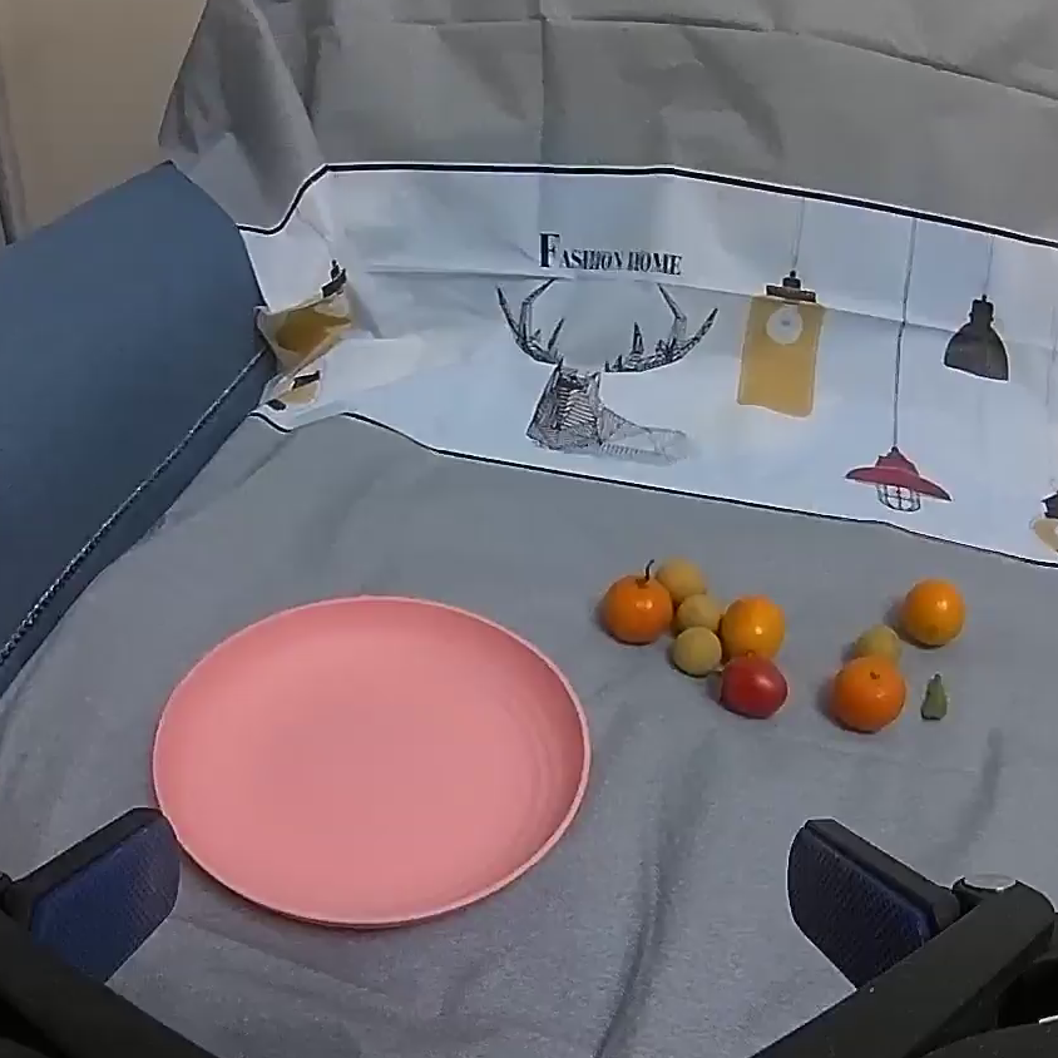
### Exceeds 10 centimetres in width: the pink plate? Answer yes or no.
yes

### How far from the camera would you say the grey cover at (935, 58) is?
58.6 centimetres

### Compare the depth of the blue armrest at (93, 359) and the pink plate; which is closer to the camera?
the pink plate

